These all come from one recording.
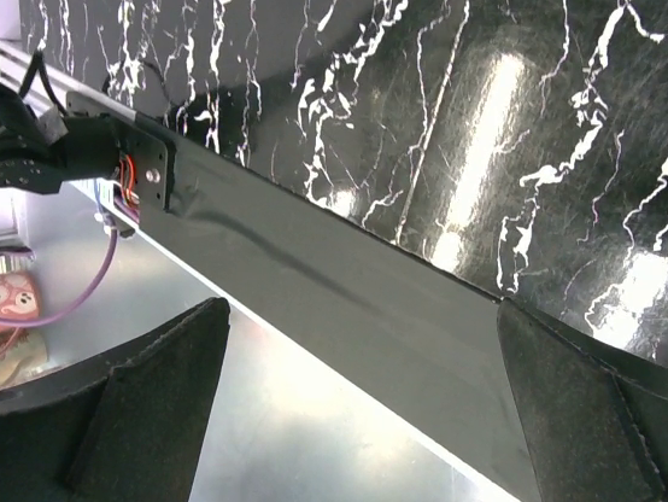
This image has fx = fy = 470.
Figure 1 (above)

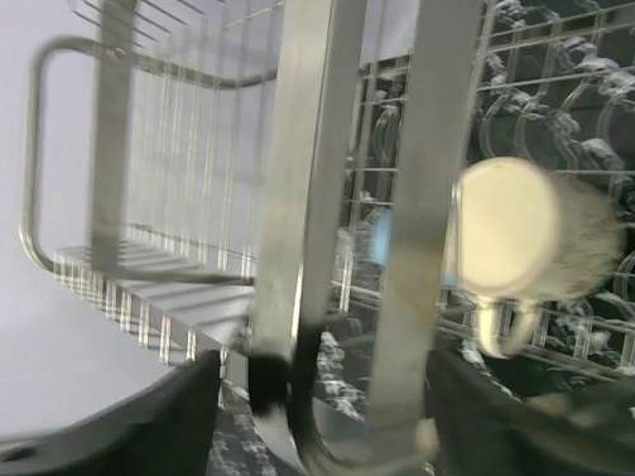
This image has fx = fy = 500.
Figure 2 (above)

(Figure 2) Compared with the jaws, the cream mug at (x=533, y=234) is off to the right.
